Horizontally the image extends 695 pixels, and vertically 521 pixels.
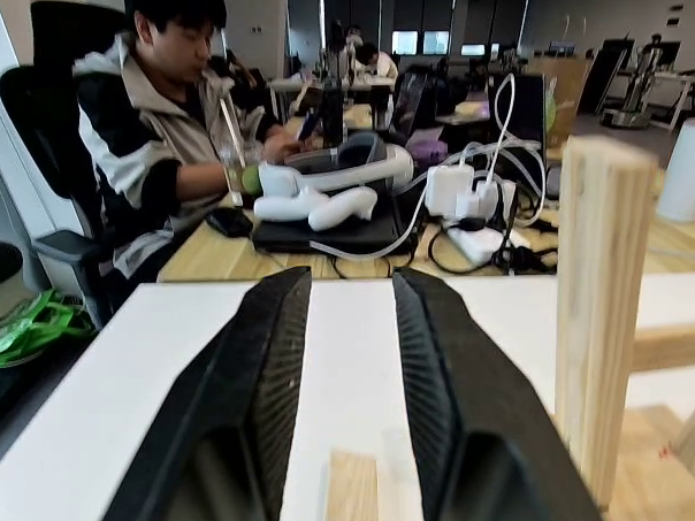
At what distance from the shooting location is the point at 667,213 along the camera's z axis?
0.68 metres

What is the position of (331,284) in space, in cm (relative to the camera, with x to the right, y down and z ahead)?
(-2.2, 3.3, 48.4)

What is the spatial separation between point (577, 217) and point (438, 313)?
12.6cm

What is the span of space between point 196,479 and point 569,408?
0.22m

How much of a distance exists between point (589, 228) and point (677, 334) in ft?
0.31

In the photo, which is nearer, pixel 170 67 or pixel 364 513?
pixel 364 513

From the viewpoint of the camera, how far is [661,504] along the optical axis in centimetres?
21.1

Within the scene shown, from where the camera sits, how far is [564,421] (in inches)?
8.27

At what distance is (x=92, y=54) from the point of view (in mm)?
856

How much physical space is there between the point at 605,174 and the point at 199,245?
59.3 cm

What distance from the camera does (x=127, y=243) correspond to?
3.198ft

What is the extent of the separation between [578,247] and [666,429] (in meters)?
0.21

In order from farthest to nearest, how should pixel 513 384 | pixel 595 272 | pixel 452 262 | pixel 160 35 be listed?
pixel 160 35, pixel 452 262, pixel 595 272, pixel 513 384

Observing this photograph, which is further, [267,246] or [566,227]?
[267,246]

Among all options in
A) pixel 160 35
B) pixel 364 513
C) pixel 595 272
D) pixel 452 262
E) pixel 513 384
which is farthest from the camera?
pixel 160 35

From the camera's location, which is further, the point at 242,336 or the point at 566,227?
the point at 566,227

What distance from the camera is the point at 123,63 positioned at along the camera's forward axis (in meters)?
0.85

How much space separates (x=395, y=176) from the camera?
2.207 feet

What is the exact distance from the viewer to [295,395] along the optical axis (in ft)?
0.25

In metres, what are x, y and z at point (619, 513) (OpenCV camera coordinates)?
(0.167, 0.155, 0.207)

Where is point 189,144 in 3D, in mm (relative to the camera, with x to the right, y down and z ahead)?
(-413, -304, 929)

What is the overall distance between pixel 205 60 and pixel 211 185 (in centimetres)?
34.5

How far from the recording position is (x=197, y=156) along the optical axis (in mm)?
942
